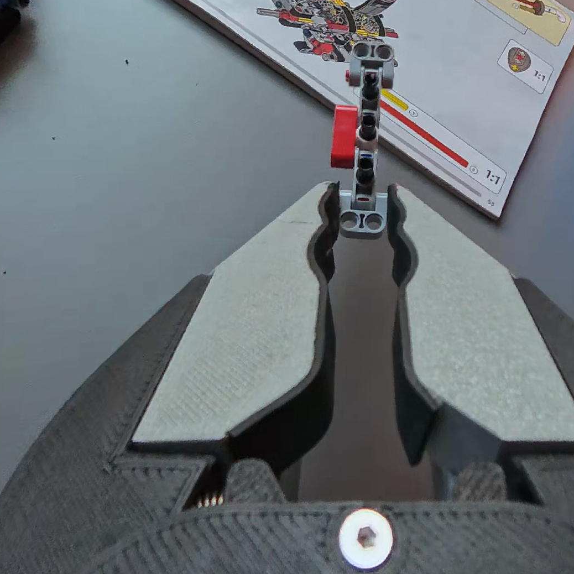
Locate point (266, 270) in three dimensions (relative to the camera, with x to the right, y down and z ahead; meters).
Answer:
(-0.004, -0.005, 0.099)

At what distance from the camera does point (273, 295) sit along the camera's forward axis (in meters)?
0.092

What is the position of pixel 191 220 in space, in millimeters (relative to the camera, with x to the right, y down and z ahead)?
(-34, -27, 172)

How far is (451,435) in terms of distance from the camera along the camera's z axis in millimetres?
68

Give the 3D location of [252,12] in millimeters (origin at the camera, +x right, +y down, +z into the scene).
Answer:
(-16, -133, 205)

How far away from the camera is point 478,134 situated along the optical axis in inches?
8.28

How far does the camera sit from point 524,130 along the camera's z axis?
0.218 m

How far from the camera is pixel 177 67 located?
193 millimetres

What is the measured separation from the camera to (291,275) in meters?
0.097

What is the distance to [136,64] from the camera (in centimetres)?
18.9

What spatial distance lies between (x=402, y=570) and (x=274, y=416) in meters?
0.028

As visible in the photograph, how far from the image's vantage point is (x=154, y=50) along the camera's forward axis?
19.3 centimetres

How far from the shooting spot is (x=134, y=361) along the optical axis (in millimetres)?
83
